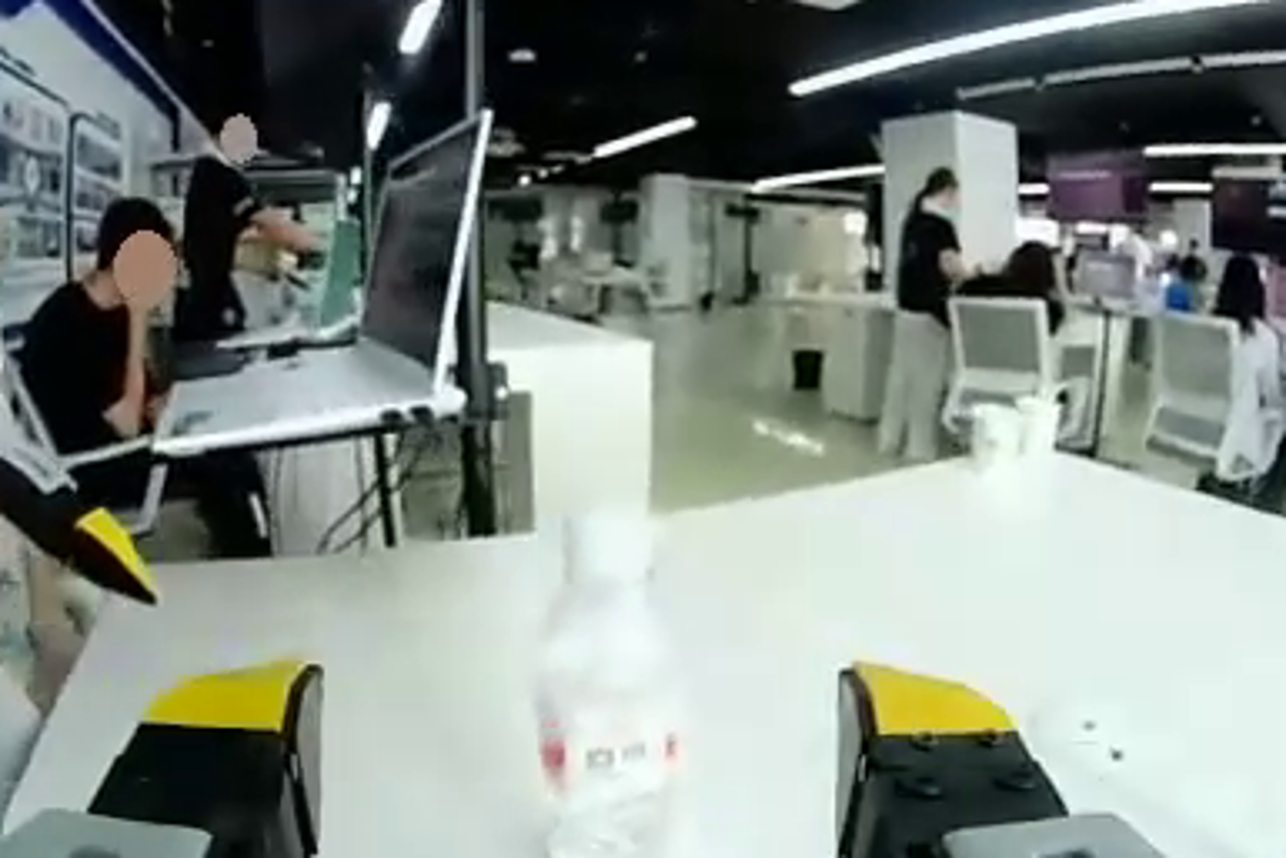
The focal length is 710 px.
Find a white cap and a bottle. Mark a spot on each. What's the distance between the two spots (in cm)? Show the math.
White cap: at (609, 539), depth ≈ 24.1 cm
Bottle: at (609, 689), depth ≈ 23.6 cm
Difference in the image plane ≈ 5.6 cm
Depth difference = 24.1 − 23.6 = 0.5 cm
Total distance = √(difference in the image plane² + depth difference²) = √(5.6² + 0.5²) = 5.6 cm
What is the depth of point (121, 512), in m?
1.471
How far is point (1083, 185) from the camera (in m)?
2.646
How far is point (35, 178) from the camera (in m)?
2.447
